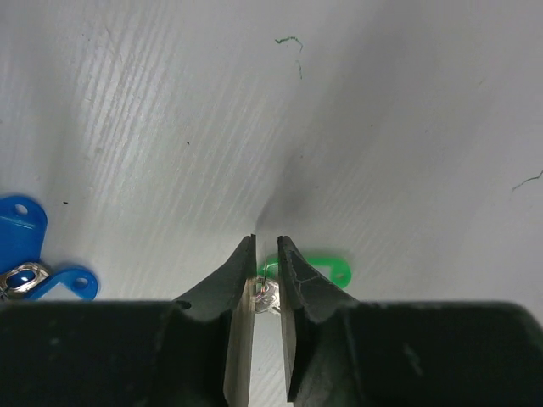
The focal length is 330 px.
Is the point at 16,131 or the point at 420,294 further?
the point at 420,294

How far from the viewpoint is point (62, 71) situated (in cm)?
12.8

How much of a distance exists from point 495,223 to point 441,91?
0.08 metres

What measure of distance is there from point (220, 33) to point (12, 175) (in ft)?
0.35

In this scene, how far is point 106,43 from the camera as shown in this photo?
0.13 meters

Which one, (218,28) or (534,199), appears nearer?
(218,28)

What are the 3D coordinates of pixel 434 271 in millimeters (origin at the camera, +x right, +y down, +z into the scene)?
(89, 37, 180)

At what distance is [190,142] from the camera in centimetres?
14.3

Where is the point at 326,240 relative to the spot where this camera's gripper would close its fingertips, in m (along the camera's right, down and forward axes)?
(0.029, 0.001, 0.017)

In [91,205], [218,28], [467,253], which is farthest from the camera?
[467,253]

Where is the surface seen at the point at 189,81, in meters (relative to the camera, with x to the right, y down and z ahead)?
(-0.033, -0.050, 0.134)

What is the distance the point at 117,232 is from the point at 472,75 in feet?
0.57

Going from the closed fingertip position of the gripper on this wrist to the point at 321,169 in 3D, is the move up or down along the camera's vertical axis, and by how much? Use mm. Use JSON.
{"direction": "up", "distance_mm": 33}

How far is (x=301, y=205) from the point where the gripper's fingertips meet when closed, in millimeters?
25

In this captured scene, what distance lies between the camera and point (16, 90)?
0.423ft

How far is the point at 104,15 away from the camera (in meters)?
0.12

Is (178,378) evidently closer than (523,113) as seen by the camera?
Yes

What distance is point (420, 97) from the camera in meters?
0.14

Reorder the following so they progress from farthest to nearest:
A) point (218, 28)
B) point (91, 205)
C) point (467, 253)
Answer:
point (467, 253) → point (91, 205) → point (218, 28)

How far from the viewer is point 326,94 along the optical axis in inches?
5.53

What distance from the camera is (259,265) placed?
0.17 metres

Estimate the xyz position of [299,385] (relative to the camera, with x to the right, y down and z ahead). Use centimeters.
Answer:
(0.6, 3.9, 7.0)

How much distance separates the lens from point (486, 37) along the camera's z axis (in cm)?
13.8

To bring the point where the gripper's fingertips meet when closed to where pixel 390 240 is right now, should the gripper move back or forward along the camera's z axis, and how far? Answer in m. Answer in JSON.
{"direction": "forward", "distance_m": 0.020}

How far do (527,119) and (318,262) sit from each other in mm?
119

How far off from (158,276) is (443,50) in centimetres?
16.6

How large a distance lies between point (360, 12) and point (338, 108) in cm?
3.7
